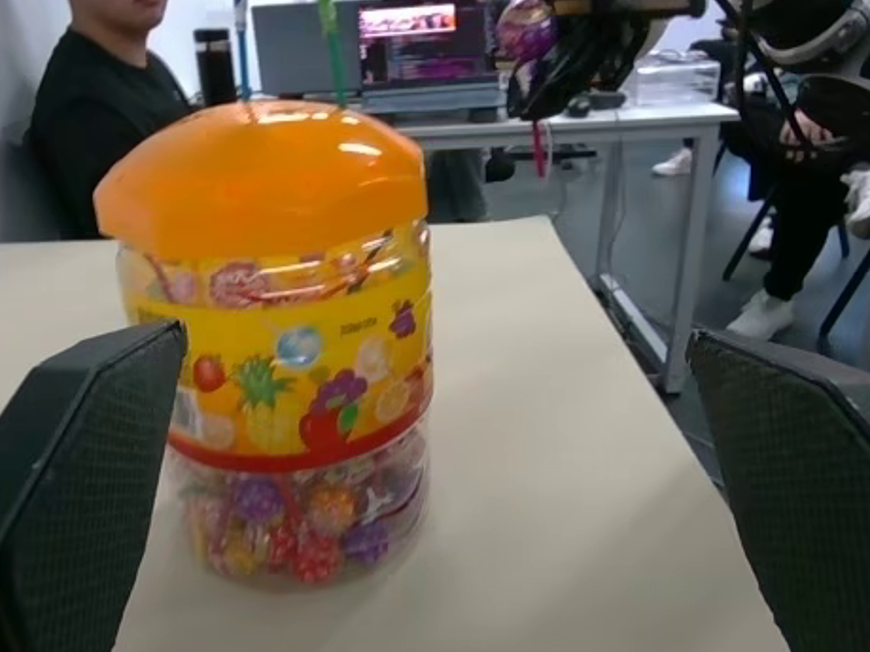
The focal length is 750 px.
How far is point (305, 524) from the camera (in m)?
0.348
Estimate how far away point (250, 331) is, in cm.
30.6
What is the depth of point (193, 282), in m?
0.303
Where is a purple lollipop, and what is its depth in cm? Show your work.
Position in the image: (260, 499)
Edge pixels: (233, 501), (282, 501)
Size in the image = 282 - 233 = 49 px
Real size ~ 2.3 cm
Depth = focal length * real size / size in the image = 750 * 2.3 / 49 = 35.2 cm
